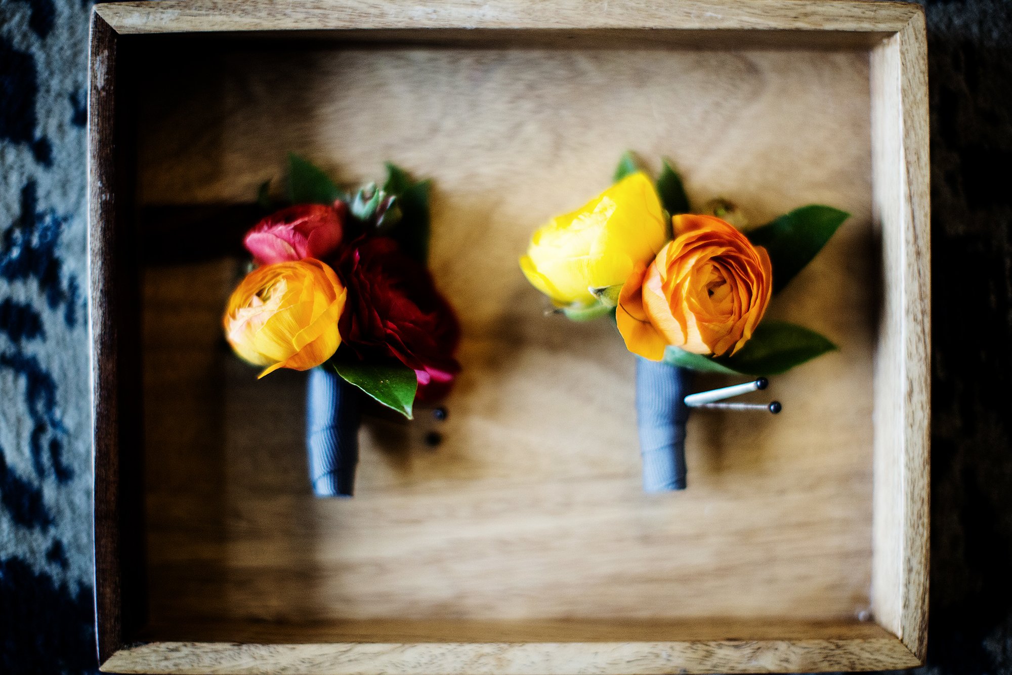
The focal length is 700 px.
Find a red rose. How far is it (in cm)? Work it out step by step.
Position in the image: (399, 313)
Edge pixels: (353, 247), (448, 390)
Size in the image = √((448 - 353)² + (390 - 247)²) = 172 px
Physical size ≈ 5.2 cm
Distance from the camera = focal length × physical size / size in the image = 700 × 5.2 / 172 = 21.2 cm
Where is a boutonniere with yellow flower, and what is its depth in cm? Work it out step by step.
Position in the image: (345, 306)
Edge pixels: (321, 170), (351, 492)
Size in the image = √((351 - 321)² + (492 - 170)²) = 323 px
Physical size ≈ 9.7 cm
Distance from the camera = focal length × physical size / size in the image = 700 × 9.7 / 323 = 21.0 cm
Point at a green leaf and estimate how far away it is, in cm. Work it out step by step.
Position in the image: (759, 351)
Edge pixels: (664, 361), (832, 343)
Size in the image = √((832 - 664)² + (361 - 343)²) = 169 px
Physical size ≈ 5.5 cm
Distance from the camera = focal length × physical size / size in the image = 700 × 5.5 / 169 = 22.8 cm
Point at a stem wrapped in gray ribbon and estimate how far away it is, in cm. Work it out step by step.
Position in the image: (662, 423)
Edge pixels: (660, 362), (664, 491)
Size in the image = √((664 - 660)² + (491 - 362)²) = 129 px
Physical size ≈ 4.1 cm
Distance from the camera = focal length × physical size / size in the image = 700 × 4.1 / 129 = 22.2 cm
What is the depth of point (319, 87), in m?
0.239
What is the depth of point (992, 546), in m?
0.258
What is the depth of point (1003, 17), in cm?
26.3
